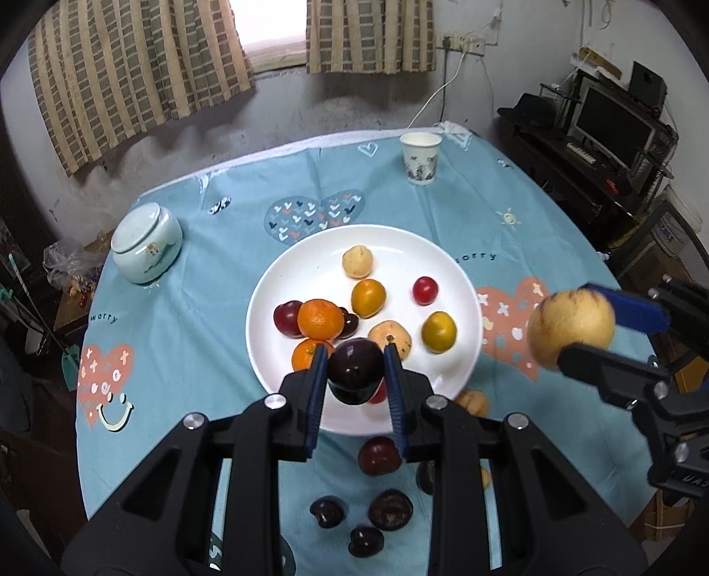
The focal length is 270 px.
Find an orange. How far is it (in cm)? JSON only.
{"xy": [321, 321], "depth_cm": 24.9}
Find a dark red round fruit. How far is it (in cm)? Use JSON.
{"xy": [424, 286], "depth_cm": 29.8}
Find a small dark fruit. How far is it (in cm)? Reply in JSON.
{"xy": [390, 511], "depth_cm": 17.5}
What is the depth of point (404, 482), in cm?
20.4
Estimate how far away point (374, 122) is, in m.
1.001
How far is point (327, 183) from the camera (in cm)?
46.5
